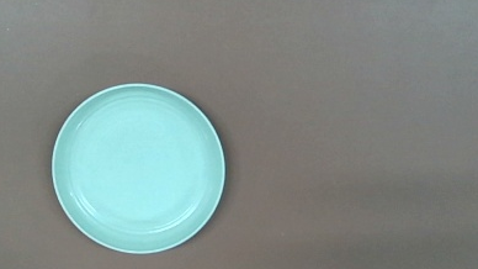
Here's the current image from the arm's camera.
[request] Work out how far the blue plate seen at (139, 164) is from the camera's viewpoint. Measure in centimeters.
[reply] 56.3
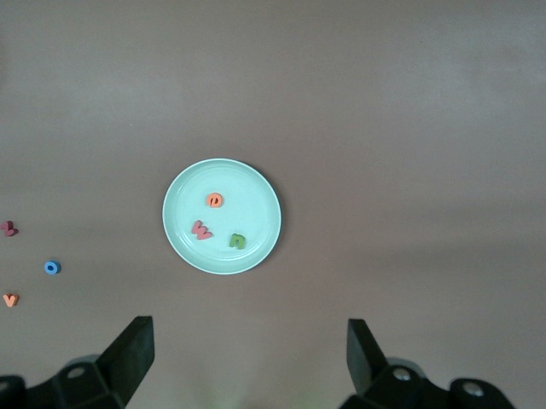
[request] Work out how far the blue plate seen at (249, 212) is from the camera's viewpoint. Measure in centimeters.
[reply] 56.0
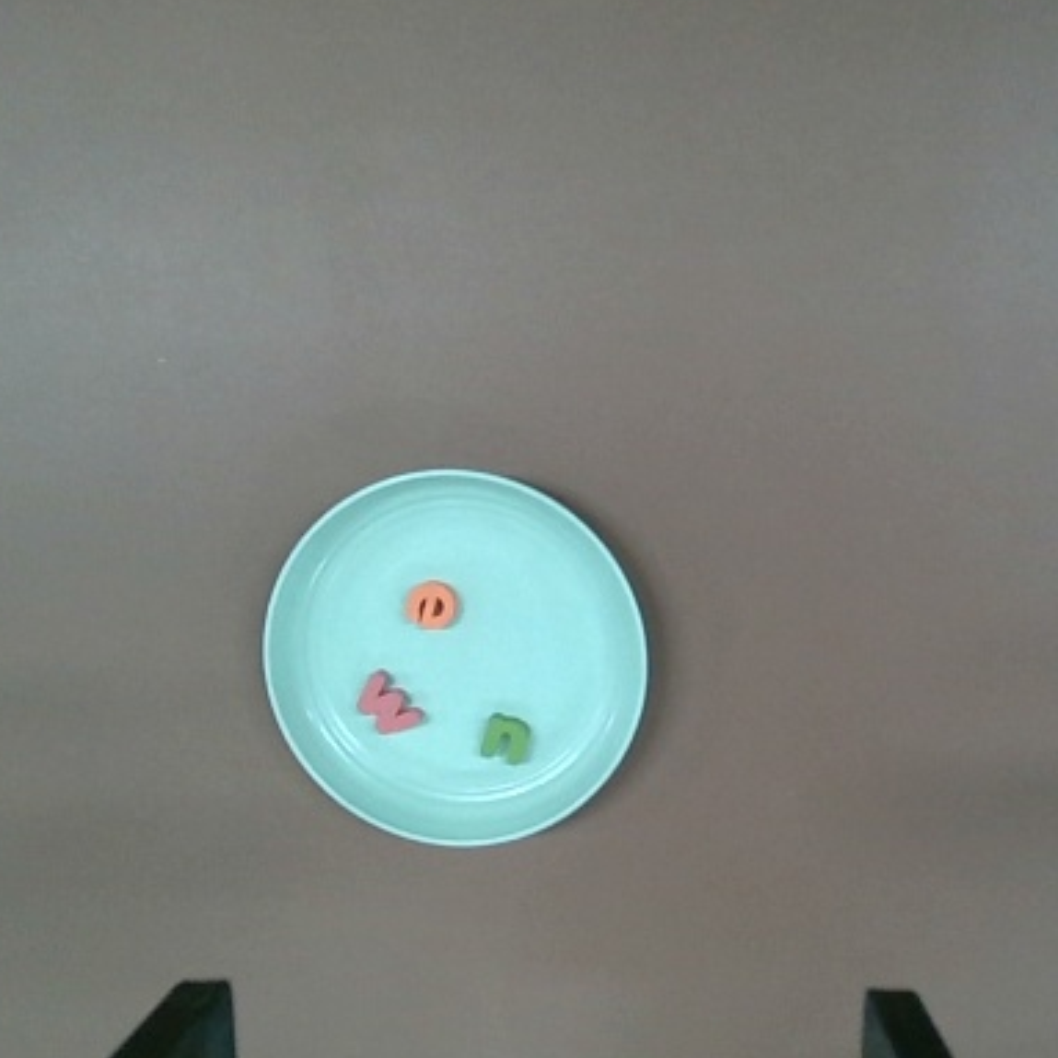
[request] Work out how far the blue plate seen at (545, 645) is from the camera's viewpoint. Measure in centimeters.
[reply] 56.0
